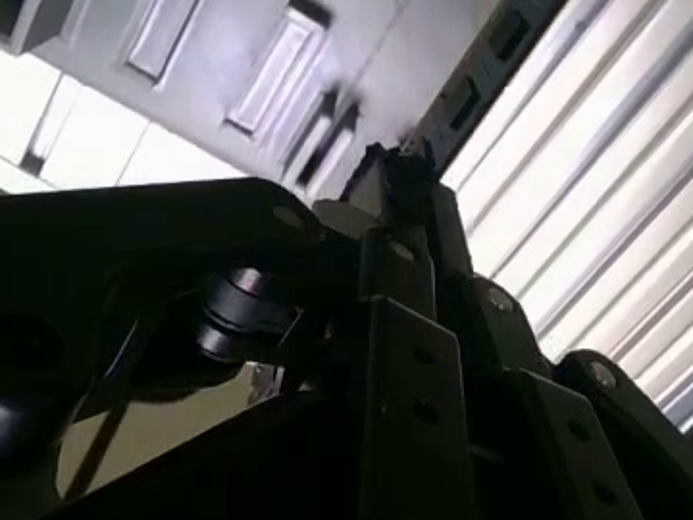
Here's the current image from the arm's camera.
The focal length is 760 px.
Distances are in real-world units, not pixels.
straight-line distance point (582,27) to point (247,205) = 228 mm
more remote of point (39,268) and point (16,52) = point (16,52)
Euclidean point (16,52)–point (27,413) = 231 mm
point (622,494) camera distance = 82 mm
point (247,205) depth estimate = 109 mm
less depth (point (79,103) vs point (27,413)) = point (27,413)
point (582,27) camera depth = 292 mm
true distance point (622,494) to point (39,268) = 67 mm
